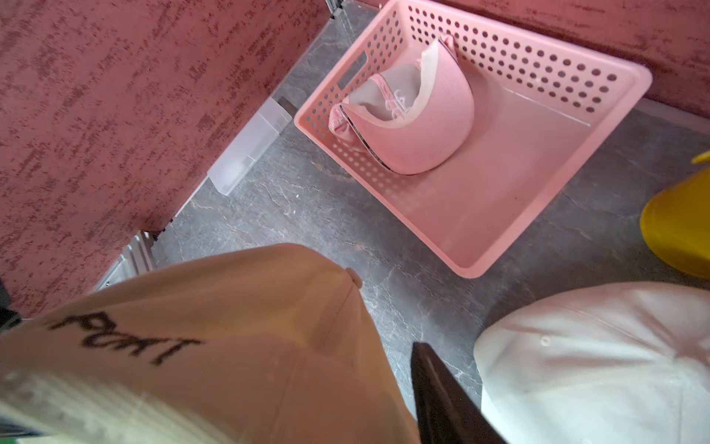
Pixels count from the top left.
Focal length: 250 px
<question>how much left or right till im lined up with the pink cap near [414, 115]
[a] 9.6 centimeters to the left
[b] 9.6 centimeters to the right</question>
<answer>[b] 9.6 centimeters to the right</answer>
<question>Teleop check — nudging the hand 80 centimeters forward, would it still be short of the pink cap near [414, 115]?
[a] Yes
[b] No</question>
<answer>[b] No</answer>
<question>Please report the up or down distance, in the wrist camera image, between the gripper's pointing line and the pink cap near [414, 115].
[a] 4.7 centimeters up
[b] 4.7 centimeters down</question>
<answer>[a] 4.7 centimeters up</answer>
